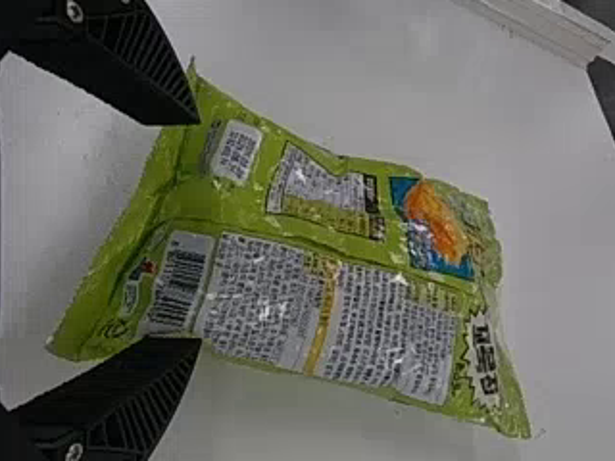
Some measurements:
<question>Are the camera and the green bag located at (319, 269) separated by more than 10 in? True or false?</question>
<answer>false</answer>
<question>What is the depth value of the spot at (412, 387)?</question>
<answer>~8.0 in</answer>
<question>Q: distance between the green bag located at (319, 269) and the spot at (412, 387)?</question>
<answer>~2.9 in</answer>
